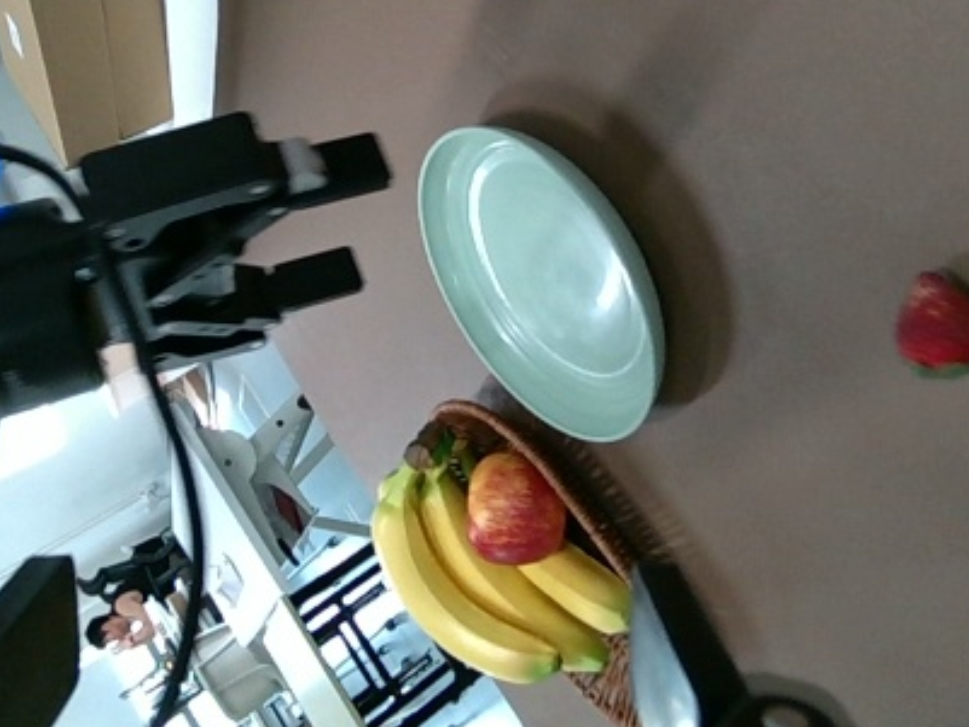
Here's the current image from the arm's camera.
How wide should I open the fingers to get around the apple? 2.4 inches
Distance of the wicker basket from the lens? 23.6 inches
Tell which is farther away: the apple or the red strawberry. the apple
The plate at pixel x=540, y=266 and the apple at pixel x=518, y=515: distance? 6.8 inches
